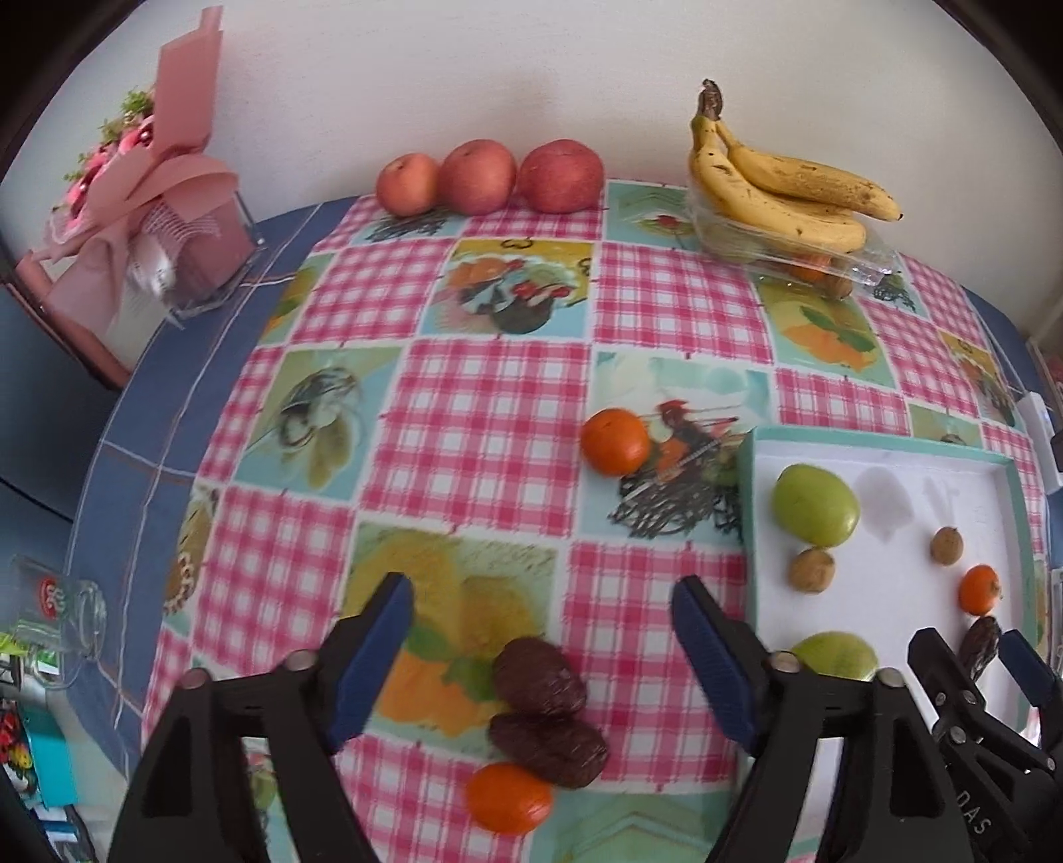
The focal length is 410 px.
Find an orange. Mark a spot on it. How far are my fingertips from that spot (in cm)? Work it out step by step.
Where the fingertips would meet: at (537, 573), depth ~ 13.1 cm
Orange: at (614, 439), depth ~ 19.8 cm
Forward = object depth - fingertip depth = 19.8 - 13.1 = 6.7 cm
Right of the fingertips ~ 3.8 cm
Down from the fingertips ~ -4.9 cm
Straight-line distance = sqrt(forward**2 + right**2 + down**2) = sqrt(6.7**2 + 3.8**2 + (-4.9)**2) = 9.1 cm
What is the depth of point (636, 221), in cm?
31.8
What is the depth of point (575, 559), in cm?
20.3
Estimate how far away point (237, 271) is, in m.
0.343
